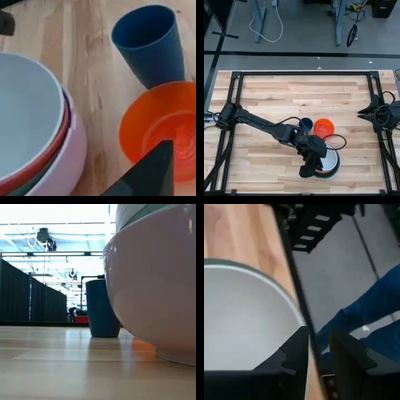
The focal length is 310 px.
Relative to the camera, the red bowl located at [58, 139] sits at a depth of 12.3 inches.
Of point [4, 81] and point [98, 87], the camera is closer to point [4, 81].
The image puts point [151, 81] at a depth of 15.3 inches.
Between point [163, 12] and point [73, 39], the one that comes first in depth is point [163, 12].
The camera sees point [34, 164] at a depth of 11.6 inches.
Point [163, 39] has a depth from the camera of 13.2 inches.
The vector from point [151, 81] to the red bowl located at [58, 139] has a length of 5.6 inches.
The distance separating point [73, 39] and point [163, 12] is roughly 10.1 inches.
